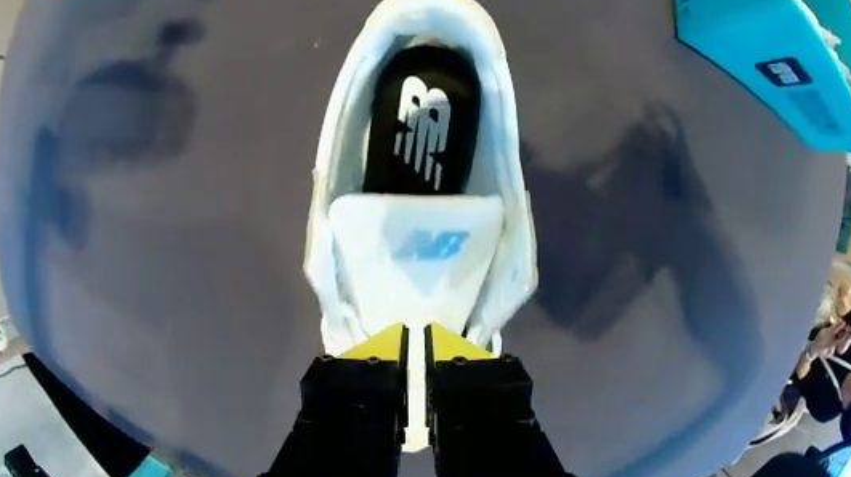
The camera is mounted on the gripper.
Is `depth(the tongue) - depth(the black insole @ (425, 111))` positive or negative?
Answer: Negative.
In a re-render with exponential distance fog, which would show stronger contrast, the black insole or the tongue?
Answer: The tongue.
